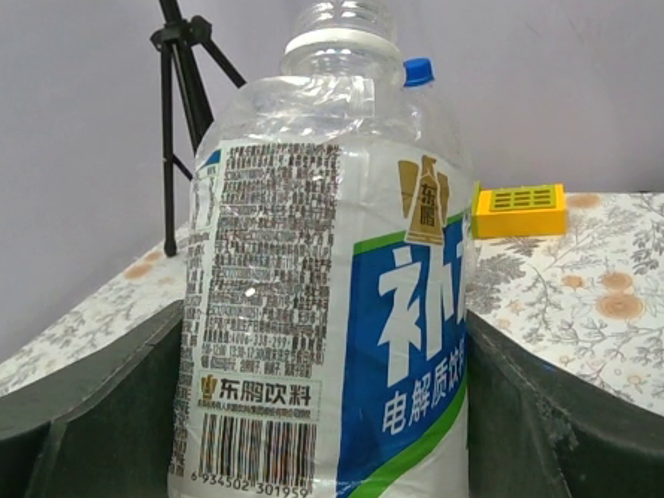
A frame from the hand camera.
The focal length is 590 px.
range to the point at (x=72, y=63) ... 0.78 m.
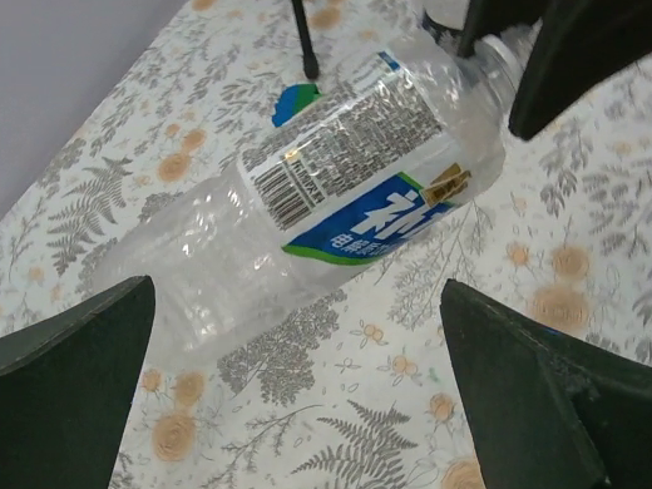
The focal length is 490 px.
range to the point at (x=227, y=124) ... 0.56 m.
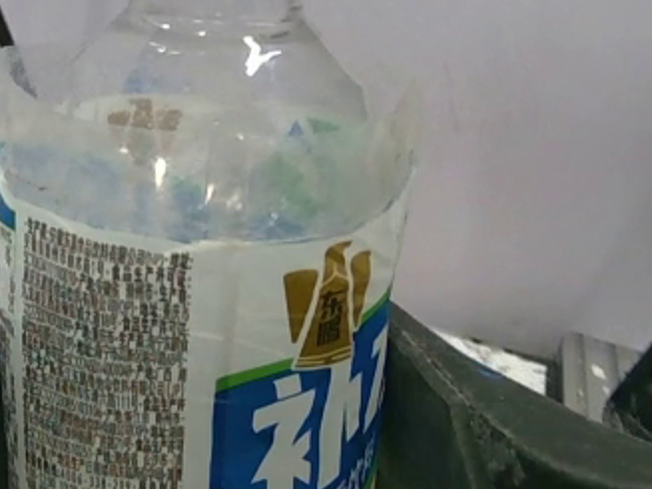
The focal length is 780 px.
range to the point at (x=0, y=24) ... 0.58 m.
